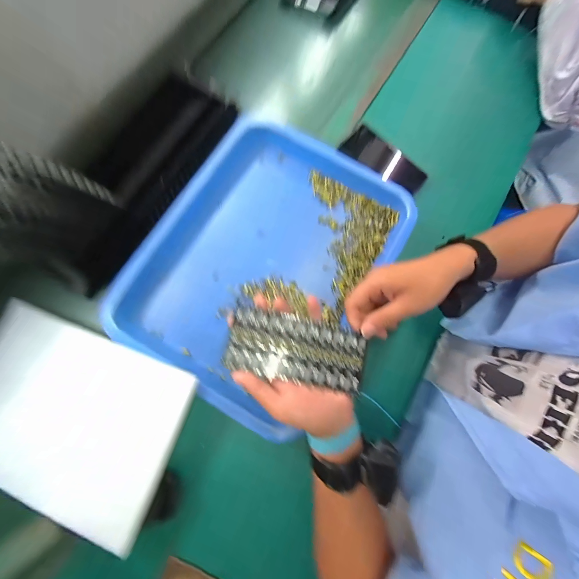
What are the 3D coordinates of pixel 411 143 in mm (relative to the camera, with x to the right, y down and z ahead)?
(307, -370, 655)

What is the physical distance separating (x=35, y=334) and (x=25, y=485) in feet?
0.673

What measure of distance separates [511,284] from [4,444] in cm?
72.0

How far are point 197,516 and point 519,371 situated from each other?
0.476 meters

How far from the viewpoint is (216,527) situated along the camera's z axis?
401 millimetres

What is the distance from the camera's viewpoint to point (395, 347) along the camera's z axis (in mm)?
475

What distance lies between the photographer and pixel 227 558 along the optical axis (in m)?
0.375

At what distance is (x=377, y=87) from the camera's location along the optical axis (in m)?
0.572

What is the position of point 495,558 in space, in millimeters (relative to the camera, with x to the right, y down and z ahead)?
(152, 199, 191)

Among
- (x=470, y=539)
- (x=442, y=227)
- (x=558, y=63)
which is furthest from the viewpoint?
(x=442, y=227)

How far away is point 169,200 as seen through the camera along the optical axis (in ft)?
1.543

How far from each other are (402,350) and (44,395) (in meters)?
0.574

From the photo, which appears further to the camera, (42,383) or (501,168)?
(501,168)

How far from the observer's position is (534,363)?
0.843ft

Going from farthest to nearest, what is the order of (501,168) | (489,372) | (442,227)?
(442,227)
(501,168)
(489,372)

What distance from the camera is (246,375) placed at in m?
0.295

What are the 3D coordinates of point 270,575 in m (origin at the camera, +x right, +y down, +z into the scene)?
(-0.028, 0.427, 0.387)

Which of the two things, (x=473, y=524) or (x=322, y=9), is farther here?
(x=322, y=9)

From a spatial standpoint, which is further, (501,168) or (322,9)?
(501,168)

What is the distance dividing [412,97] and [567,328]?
574 mm

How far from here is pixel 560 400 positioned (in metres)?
0.216

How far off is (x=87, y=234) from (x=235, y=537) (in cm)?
51.0

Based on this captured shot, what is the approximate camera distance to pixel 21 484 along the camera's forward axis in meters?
0.323
